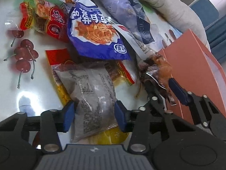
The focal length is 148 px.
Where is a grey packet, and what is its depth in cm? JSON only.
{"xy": [91, 95], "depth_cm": 15.8}
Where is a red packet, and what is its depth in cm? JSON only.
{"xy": [44, 18], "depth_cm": 19.0}
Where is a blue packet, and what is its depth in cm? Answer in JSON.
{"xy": [95, 32], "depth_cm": 20.7}
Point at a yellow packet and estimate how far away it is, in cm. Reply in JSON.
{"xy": [60, 84], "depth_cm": 17.2}
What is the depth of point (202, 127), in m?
0.136
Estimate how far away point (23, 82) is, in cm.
15.1
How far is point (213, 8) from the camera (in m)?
1.172
